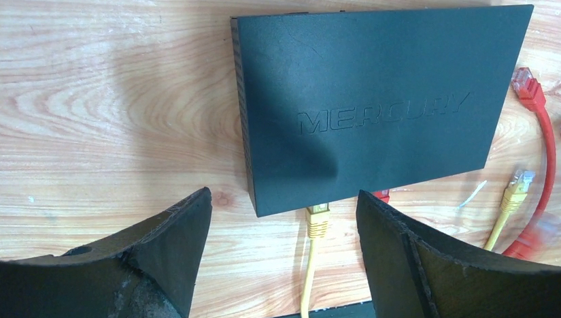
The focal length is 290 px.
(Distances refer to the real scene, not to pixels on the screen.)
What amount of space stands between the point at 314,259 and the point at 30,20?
0.198 m

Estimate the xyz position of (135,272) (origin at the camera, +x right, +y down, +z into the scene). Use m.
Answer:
(-0.037, 0.029, 0.074)

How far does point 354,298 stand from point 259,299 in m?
0.090

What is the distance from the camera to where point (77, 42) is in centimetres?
12.7

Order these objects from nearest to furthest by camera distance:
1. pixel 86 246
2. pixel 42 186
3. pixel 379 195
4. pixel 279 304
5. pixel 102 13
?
pixel 86 246 < pixel 102 13 < pixel 42 186 < pixel 379 195 < pixel 279 304

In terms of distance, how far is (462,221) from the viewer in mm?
256

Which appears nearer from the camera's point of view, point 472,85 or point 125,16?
point 125,16

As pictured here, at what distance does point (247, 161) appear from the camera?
0.533ft

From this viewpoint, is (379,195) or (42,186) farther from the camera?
(379,195)

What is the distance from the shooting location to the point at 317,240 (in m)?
0.194

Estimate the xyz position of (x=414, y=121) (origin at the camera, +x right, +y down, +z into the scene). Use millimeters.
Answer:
(75, -21, 163)

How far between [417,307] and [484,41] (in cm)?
14.6

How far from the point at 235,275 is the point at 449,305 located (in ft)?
0.545

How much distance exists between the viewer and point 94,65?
13.2cm

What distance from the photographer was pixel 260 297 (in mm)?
224

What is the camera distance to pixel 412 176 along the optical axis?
180 millimetres

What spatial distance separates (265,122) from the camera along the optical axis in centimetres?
13.8

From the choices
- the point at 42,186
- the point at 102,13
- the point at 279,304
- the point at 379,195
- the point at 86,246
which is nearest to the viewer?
the point at 86,246

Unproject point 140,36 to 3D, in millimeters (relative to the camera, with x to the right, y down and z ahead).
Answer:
(-63, -55, 132)

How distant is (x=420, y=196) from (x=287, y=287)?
126 mm

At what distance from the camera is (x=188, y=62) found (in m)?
0.142

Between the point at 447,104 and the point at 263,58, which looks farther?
the point at 447,104

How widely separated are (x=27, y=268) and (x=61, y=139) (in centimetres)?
12.2
